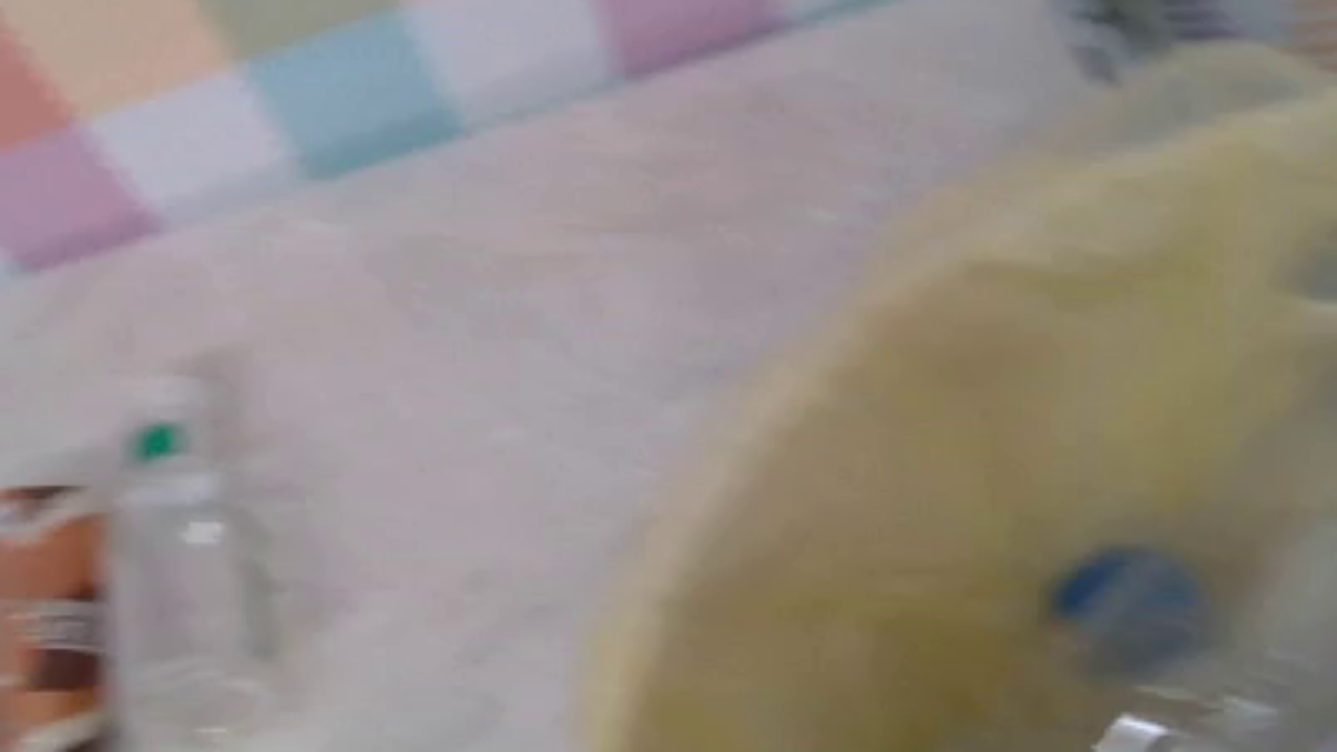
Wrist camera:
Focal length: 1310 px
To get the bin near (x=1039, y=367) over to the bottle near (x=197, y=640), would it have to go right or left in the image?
left
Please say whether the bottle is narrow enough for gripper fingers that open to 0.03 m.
no
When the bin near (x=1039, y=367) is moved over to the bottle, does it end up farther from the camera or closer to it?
farther
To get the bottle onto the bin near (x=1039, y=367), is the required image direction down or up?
up
